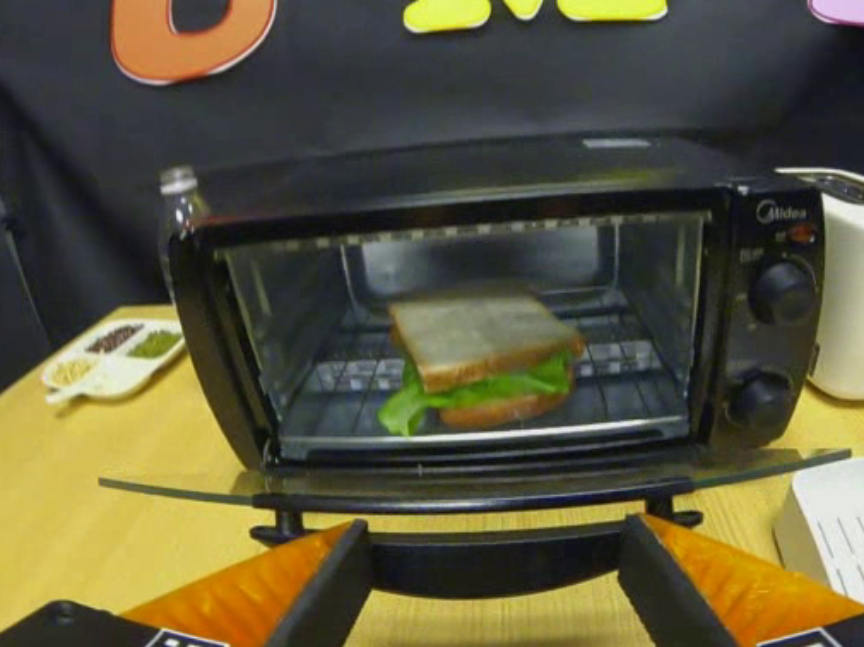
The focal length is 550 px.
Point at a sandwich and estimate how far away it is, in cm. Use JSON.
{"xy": [490, 350], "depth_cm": 31.6}
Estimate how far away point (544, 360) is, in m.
0.318
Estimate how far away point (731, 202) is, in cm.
24.3
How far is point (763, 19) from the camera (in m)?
0.606
